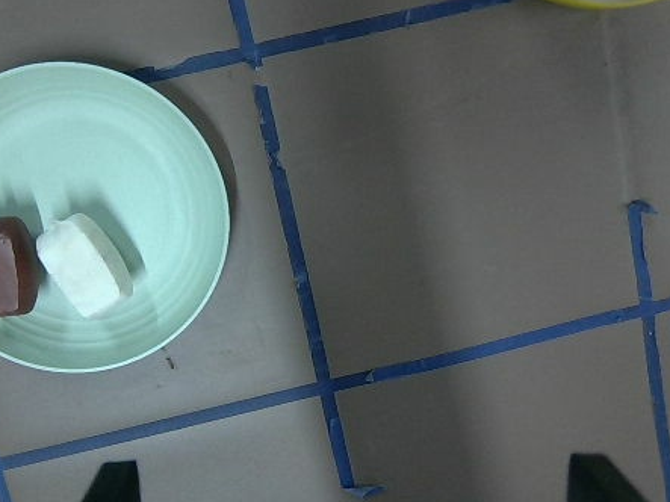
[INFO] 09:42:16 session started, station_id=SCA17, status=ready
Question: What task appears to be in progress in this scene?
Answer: Possibly picking or placing objects

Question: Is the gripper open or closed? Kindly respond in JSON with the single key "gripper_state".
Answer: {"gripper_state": "open"}

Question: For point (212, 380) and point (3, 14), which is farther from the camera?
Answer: Between point (3, 14) and point (212, 380), the one that lies farther from the camera is point (212, 380).

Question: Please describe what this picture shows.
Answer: A pale green plate holding a white object and a reddish-brown object rests on a grey-brown surface marked with lines of blue tape, with part of a yellow item visible at the top edge.

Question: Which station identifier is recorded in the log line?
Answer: The recorded station identifier is SCA17.

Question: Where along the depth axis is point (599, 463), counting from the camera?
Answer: Point (599, 463) is at a depth of 14.4 cm.

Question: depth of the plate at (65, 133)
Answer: Relative to the camera, the plate at (65, 133) sits at a depth of 44.2 cm.

